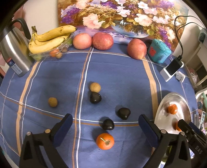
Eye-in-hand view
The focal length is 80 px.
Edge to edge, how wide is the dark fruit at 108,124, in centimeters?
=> 2.7 centimeters
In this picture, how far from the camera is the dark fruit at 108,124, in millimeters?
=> 153 millimeters
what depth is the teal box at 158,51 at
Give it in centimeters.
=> 22.9 centimeters
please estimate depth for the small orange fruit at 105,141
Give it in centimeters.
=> 12.7 centimeters
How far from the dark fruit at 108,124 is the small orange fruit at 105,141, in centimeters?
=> 3.7 centimeters
